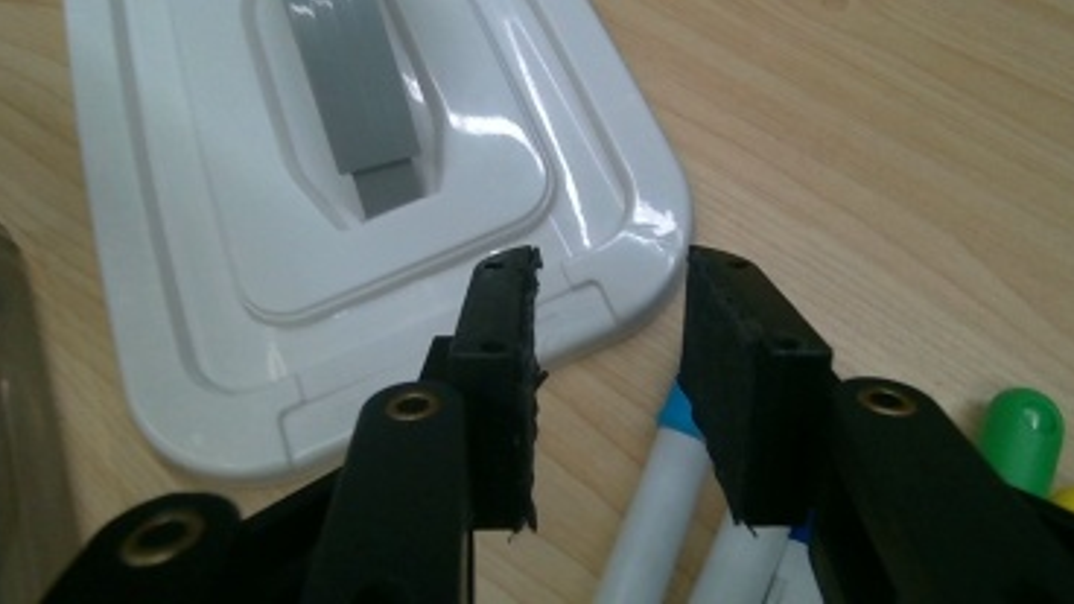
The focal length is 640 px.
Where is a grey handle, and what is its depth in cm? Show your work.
Position in the image: (337, 53)
Opposite edges: (307, 72), (393, 45)
Size in pixels = sqrt((393 - 307)**2 + (72 - 45)**2) = 90 px
True size ~ 2.5 cm
Depth = focal length * true size / size in pixels = 640 * 2.5 / 90 = 17.8 cm
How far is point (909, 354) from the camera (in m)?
0.175
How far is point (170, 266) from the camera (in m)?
0.186
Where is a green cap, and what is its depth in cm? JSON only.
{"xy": [1028, 436], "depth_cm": 14.9}
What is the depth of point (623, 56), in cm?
21.9
